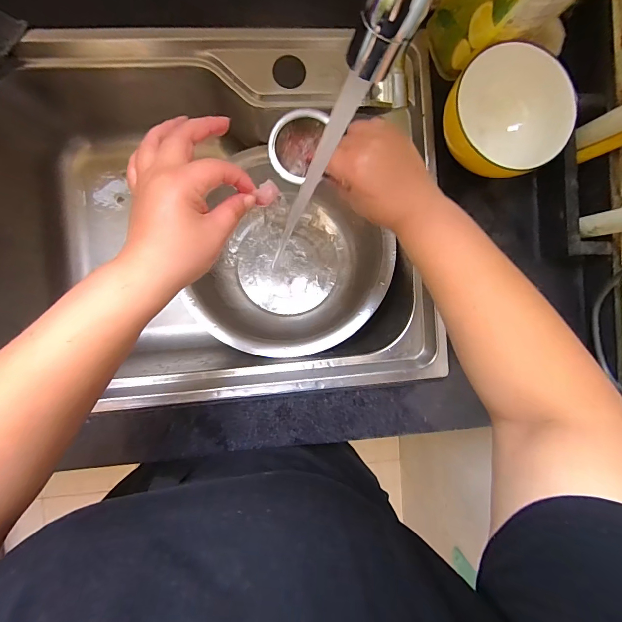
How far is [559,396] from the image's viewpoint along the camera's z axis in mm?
249

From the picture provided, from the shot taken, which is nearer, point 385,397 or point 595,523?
point 595,523

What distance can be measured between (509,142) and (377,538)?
434 millimetres

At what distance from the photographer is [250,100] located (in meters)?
0.427

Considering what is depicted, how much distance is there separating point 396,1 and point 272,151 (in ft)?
0.764

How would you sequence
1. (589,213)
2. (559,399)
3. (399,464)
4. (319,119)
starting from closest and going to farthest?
(559,399) → (319,119) → (589,213) → (399,464)

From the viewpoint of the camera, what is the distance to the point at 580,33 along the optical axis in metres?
0.435

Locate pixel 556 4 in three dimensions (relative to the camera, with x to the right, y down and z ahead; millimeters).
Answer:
(231, -289, 324)

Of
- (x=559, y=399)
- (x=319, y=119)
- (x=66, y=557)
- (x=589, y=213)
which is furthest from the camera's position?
(x=589, y=213)

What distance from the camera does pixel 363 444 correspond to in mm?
1261

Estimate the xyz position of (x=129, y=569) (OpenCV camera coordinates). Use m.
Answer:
(-0.098, 0.138, 0.196)

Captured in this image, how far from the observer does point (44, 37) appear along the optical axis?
377mm

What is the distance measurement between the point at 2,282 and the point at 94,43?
0.307 meters

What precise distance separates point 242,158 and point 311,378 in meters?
0.329

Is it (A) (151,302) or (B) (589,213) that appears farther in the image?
(B) (589,213)

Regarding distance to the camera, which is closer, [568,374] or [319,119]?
[568,374]

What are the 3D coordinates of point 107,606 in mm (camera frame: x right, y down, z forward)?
(-99, 144, 179)

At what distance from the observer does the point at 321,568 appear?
204 mm

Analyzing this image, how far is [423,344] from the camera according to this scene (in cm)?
45.4

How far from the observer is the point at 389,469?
4.260 feet

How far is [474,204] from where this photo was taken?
454mm

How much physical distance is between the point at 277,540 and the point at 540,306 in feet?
0.806

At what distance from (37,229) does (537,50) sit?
25.62 inches
